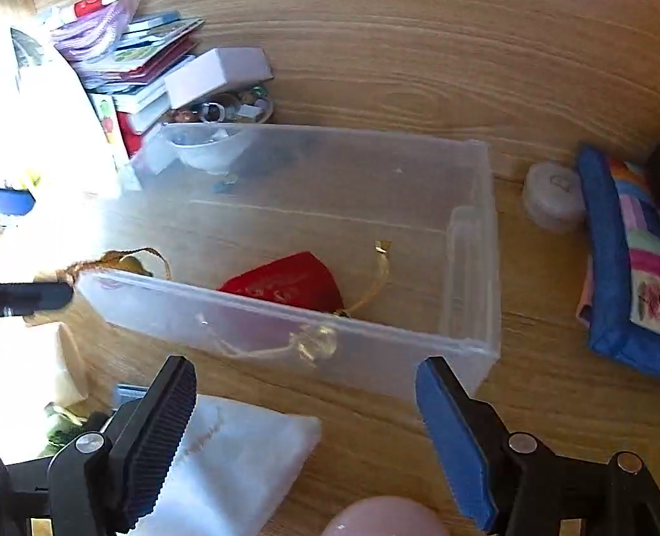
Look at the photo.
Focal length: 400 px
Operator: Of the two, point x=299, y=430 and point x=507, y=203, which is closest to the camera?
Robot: point x=299, y=430
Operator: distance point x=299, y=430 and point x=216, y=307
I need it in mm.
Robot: 66 millimetres
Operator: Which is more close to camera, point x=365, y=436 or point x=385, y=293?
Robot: point x=365, y=436
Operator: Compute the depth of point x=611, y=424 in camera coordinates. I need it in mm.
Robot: 177 millimetres
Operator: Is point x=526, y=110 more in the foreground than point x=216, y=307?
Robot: no
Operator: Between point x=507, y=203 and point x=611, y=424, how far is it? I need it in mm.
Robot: 195 millimetres
